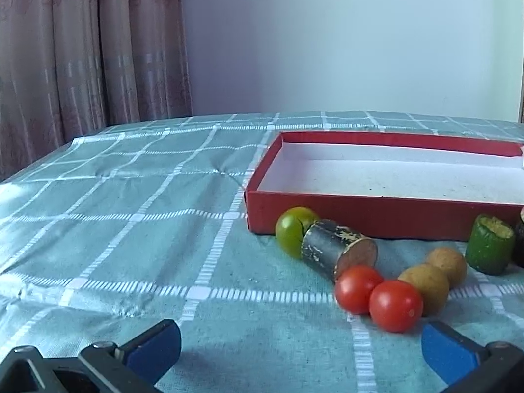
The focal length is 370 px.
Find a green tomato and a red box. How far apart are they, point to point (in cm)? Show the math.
Green tomato: pixel (294, 223), depth ≈ 23.1 cm
Red box: pixel (384, 185), depth ≈ 34.9 cm
Offset in the image plane ≈ 9.4 cm
Depth offset = 34.9 − 23.1 = 11.8 cm
Total distance = √(offset in the image plane² + depth offset²) = √(9.4² + 11.8²) = 15.1 cm
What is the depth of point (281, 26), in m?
1.131
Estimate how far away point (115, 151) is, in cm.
50.4
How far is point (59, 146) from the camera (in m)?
0.789
